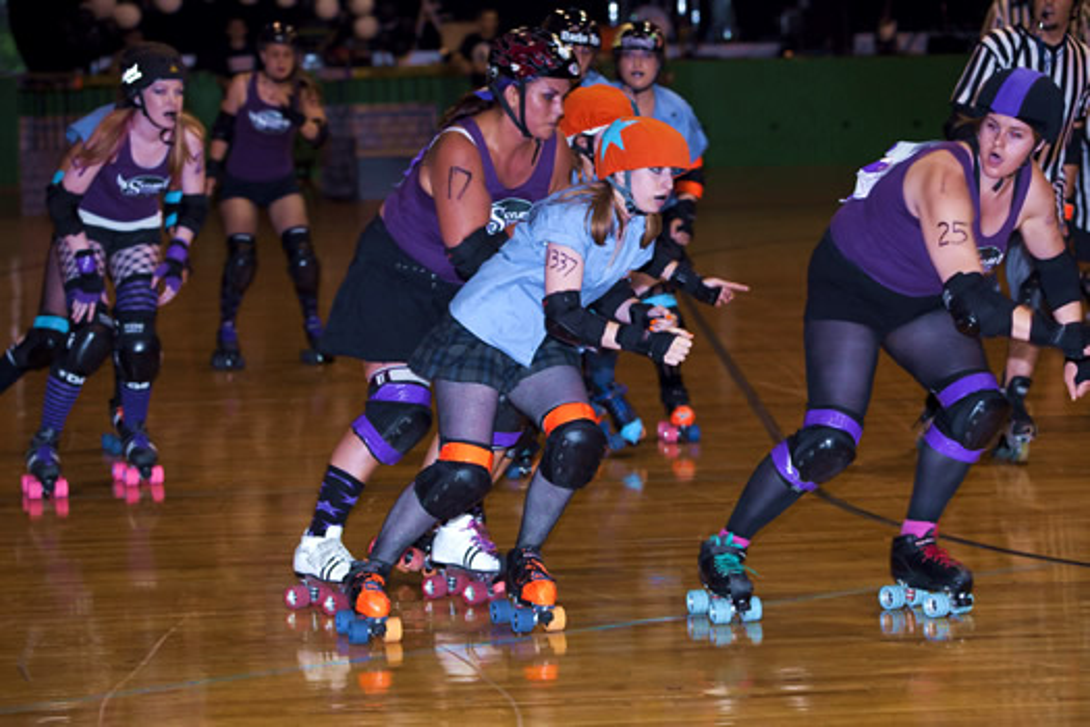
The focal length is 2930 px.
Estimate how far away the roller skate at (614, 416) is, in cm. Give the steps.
Opposite edges: (606, 385), (631, 446)
True size ≈ 22.5 cm
Apparent size = √((631 - 606)² + (446 - 385)²) = 66 px
Distance from the camera = focal length × true size / apparent size = 2930 × 22.5 / 66 = 998.9 cm
